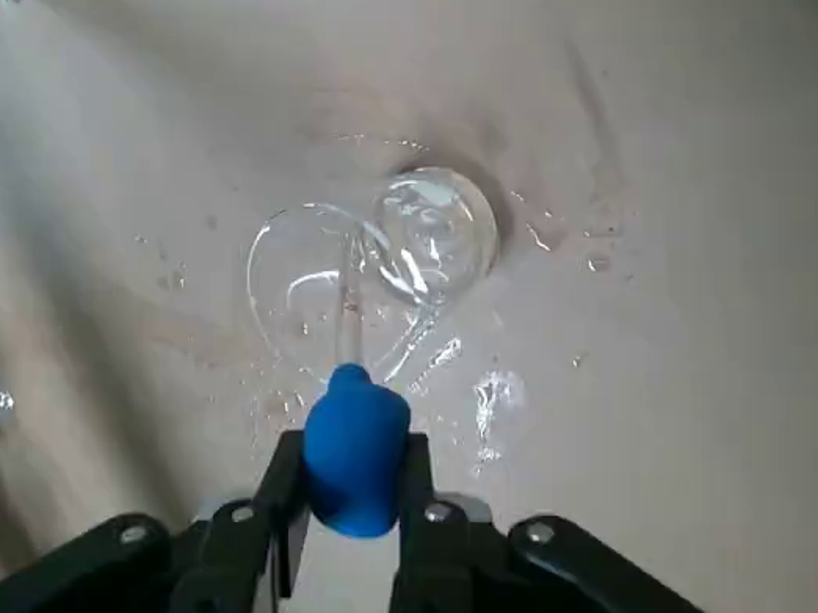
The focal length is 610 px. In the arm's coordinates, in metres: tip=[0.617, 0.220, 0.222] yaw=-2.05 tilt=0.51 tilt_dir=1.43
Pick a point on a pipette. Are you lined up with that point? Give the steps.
Pipette: at (354, 433)
Going straight down, the gripper lands at: (558, 248)
Gap right in the picture ≈ 0.009 m, after correcting for the viewing angle (in raw pixels, the point is left of the landing spot)
Gap up in the picture ≈ 0.018 m, after correcting for the viewing angle (in raw pixels, the point is below the landing spot)
Picture right, in the arm's axes = (cos(yaw), sin(yaw)) = (cos(-2.05), sin(-2.05)) = (-0.461, -0.887)
Picture up, in the arm's axes = (-sin(yaw), cos(yaw)) = (0.887, -0.461)
Move = gap right × picture right + gap up × picture up = 0.009 × (-0.461, -0.887) + 0.018 × (0.887, -0.461) = (0.012, -0.016) m
New position = tip + move = (0.617, 0.220) + (0.012, -0.016) = (0.629, 0.204) m
Distance to move = √(0.012² + (-0.016)²) = 0.02000 m
Lined up (within 0.02 m)? 0.02000 ≥ 0.02, so no
